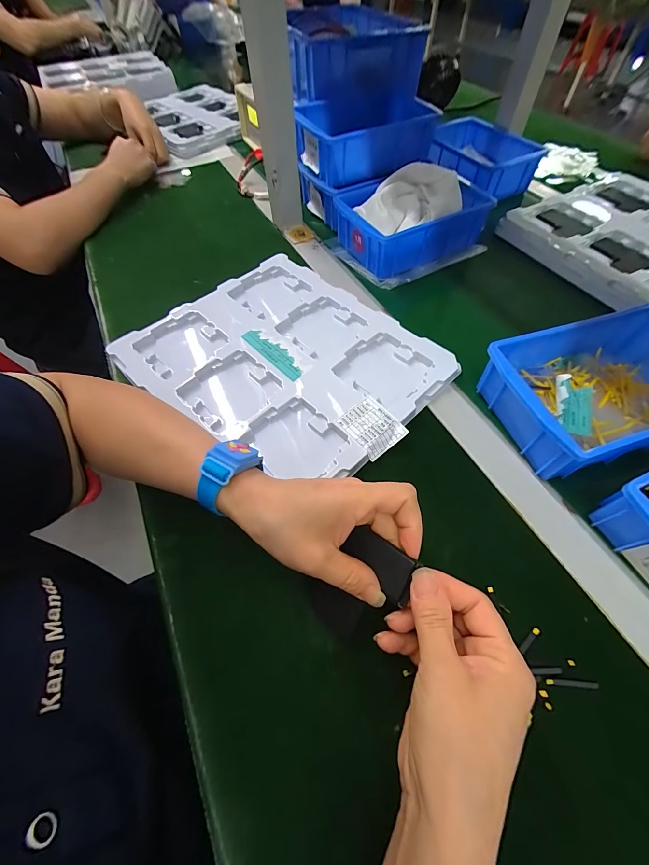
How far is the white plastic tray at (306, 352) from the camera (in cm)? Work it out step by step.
Opposite edges: (108, 345), (459, 372)
Actual size ~ 41.6 cm
Size in pixels = sqrt((459 - 108)**2 + (372 - 345)**2) = 352 px
Focal length ~ 330 px
Distance = focal length * actual size / size in pixels = 330 * 41.6 / 352 = 39.0 cm
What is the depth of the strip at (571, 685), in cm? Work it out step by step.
Opposite edges: (545, 681), (598, 686)
Actual size ~ 3.7 cm
Size in pixels = sqrt((598 - 545)**2 + (686 - 681)**2) = 53 px
Distance = focal length * actual size / size in pixels = 330 * 3.7 / 53 = 23.0 cm
